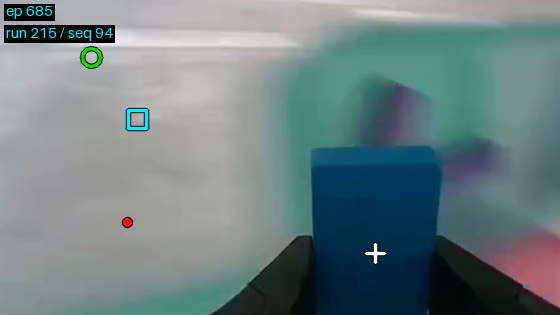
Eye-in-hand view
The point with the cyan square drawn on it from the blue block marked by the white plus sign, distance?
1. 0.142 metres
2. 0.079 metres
1. 0.142 metres
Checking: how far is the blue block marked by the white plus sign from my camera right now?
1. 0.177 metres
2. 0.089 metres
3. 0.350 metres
2. 0.089 metres
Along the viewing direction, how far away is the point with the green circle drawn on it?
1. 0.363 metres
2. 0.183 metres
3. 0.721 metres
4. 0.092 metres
2. 0.183 metres
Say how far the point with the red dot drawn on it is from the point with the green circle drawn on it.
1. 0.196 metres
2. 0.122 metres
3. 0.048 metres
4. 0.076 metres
4. 0.076 metres
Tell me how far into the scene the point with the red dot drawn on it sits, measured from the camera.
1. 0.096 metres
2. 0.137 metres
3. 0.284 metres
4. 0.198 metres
4. 0.198 metres
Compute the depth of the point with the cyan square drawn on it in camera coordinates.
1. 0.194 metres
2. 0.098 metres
1. 0.194 metres
